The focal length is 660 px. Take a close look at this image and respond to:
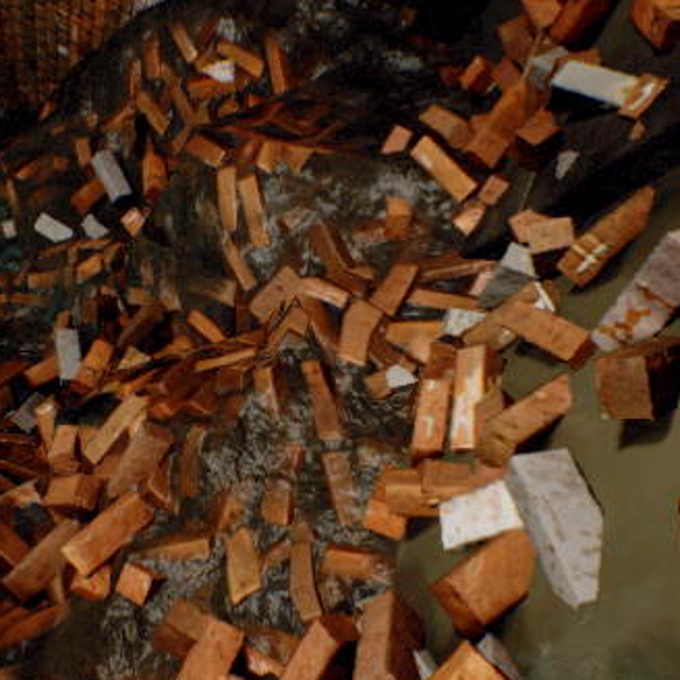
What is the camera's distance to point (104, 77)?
13.5 ft

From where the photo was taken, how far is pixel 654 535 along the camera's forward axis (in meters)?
1.26

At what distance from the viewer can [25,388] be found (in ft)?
11.6

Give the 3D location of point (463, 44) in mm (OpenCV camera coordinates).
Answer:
(550, -1411, 3447)

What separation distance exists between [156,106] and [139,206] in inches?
24.0

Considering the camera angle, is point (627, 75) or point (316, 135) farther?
point (316, 135)

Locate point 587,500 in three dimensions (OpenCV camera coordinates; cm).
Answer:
(47, 33, 142)

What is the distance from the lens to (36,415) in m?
3.04

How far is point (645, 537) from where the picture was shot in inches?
50.2

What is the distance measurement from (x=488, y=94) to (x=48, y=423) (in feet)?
8.30

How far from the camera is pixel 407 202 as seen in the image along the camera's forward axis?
282 centimetres

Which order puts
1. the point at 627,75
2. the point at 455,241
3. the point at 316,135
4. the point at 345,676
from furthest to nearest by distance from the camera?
the point at 316,135 > the point at 455,241 > the point at 627,75 > the point at 345,676

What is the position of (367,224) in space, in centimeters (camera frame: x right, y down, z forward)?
(9, -47, 285)

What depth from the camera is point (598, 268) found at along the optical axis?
1.89 metres

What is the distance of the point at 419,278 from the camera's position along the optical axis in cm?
272

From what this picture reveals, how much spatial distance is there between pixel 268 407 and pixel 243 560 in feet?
1.72

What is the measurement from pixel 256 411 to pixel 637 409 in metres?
1.25

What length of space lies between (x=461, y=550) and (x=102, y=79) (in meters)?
3.74

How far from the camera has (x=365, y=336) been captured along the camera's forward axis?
97.3 inches

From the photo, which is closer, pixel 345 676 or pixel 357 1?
pixel 345 676

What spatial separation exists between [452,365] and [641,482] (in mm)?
978

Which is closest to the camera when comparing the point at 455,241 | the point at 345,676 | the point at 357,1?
the point at 345,676

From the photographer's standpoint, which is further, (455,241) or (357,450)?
(455,241)
